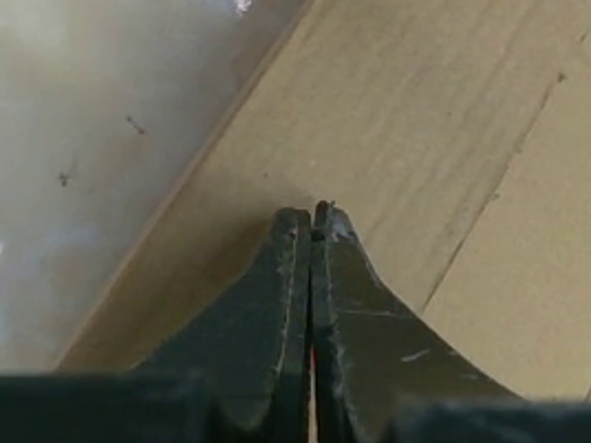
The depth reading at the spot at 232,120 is 15.0 cm.
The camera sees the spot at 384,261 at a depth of 15.4 cm.
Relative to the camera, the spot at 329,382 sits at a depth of 8.0 cm.
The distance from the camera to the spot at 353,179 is 15.4 cm.
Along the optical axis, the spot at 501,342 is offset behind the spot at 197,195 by 11.5 cm.
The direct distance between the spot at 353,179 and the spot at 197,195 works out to 2.8 cm.
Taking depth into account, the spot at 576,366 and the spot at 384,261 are 14.1 cm apart.
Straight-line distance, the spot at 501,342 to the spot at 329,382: 19.2 cm.
